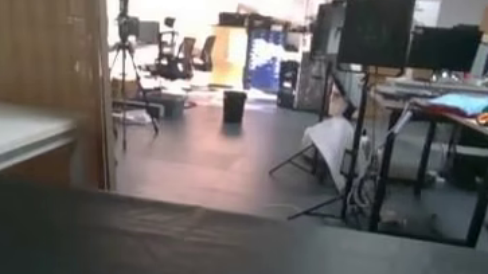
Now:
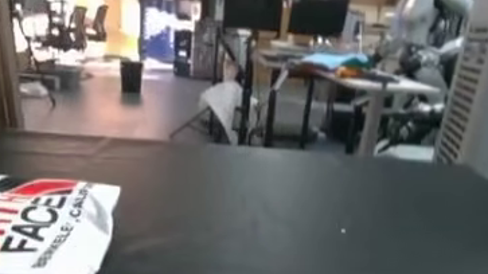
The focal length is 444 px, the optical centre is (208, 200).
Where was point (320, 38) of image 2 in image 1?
[445, 72]
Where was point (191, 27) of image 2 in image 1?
[298, 58]
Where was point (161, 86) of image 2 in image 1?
[264, 117]
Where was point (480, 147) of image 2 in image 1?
out of view
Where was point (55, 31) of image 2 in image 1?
[164, 61]
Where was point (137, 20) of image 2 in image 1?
[244, 51]
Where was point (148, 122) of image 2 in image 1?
[248, 156]
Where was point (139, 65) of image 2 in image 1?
[242, 95]
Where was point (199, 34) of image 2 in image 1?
[307, 66]
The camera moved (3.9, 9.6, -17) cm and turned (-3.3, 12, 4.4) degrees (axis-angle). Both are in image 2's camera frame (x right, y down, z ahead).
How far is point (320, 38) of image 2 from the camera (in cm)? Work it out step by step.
Match in image 1: (445, 72)
Lens distortion: small
With the camera's turn undone = (445, 72) rotated by (3.3, -12, -4.4) degrees = (329, 42)
Shift in x = 329 - 320 = 9 px, too small to triangulate
Depth by eye ~ 402.1 cm
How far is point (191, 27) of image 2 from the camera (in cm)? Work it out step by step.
Match in image 1: (298, 58)
Lens distortion: small
With the camera's turn undone = (298, 58) rotated by (3.3, -12, -4.4) degrees = (193, 29)
Shift in x = 193 - 191 = 2 px, too small to triangulate
Depth by eye ~ 679.6 cm
